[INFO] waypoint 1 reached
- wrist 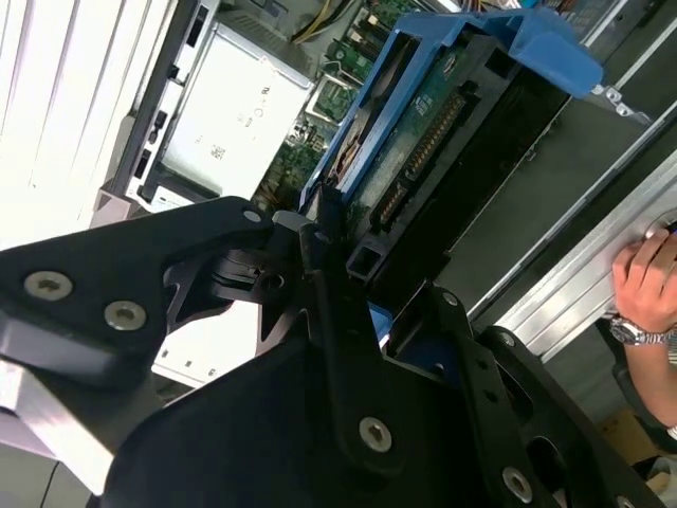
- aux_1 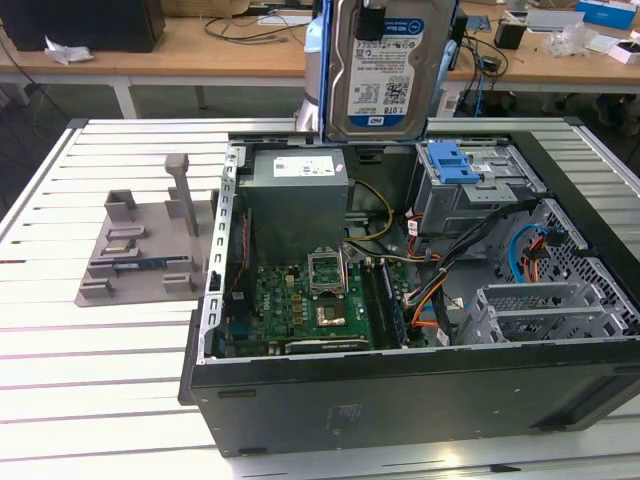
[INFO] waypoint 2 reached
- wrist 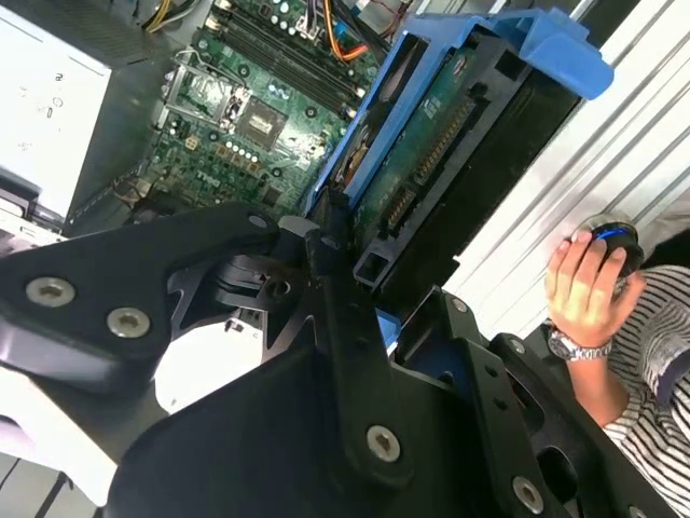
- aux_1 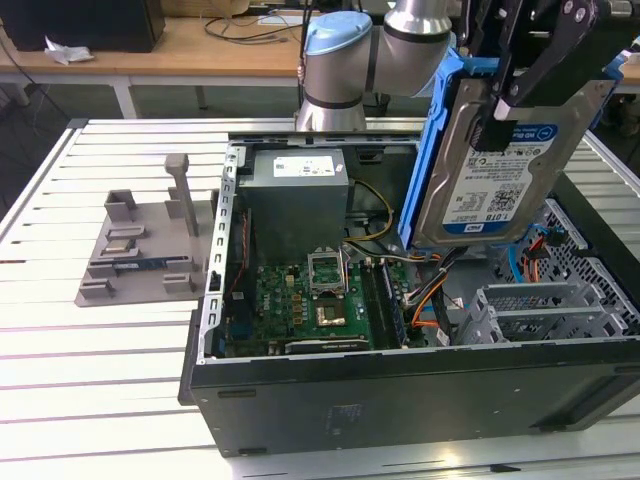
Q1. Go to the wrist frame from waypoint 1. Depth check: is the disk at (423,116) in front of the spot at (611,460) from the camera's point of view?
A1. No

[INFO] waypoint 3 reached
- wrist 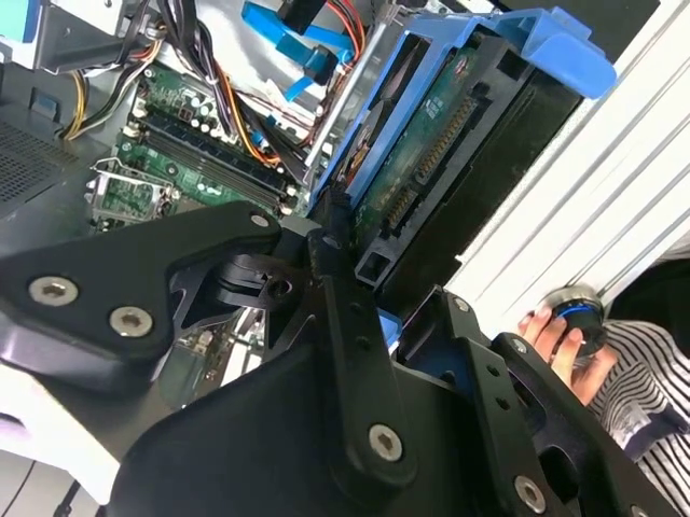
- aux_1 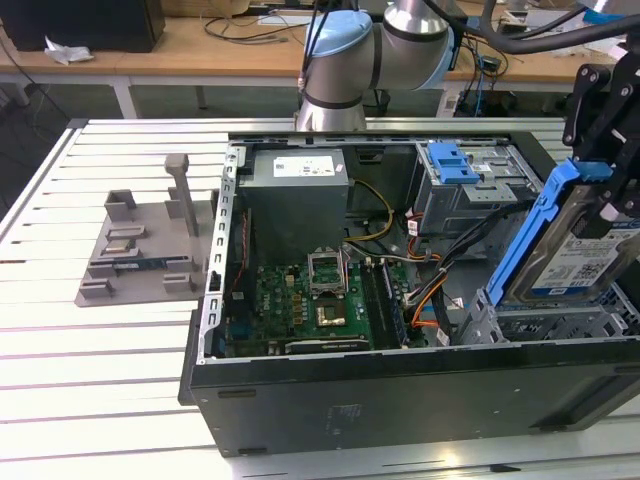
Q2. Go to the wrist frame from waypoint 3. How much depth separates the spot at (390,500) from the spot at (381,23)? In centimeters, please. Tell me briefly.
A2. Roughly 16 centimetres.

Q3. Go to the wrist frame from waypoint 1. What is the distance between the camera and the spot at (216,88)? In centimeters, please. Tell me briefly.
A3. 31 centimetres.

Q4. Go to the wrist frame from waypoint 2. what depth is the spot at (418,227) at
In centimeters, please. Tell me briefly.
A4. Depth: 12 centimetres.

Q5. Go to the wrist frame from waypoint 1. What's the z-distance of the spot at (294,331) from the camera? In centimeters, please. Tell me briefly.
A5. Approximately 10 centimetres.

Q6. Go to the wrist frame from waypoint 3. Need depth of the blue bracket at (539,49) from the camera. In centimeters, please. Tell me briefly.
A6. 9 centimetres, roughly.

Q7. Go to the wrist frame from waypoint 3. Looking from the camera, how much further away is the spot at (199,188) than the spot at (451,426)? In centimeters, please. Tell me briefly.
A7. 31 centimetres.

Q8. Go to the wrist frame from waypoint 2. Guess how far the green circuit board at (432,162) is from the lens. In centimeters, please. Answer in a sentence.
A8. I'd say 12 centimetres.

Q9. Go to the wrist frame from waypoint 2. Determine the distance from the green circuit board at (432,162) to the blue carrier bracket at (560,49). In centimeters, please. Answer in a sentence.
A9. My estimate is 4 centimetres.

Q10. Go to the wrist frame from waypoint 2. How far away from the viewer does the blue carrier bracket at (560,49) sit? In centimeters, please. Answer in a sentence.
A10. Its depth is about 9 centimetres.

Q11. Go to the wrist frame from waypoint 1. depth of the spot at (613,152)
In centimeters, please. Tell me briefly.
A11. Estimated at 34 centimetres.

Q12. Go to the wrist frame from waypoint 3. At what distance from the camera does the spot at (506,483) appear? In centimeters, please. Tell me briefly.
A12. About 7 centimetres.

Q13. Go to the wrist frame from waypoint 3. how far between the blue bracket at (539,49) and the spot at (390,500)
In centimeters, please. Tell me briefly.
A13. roughly 9 centimetres

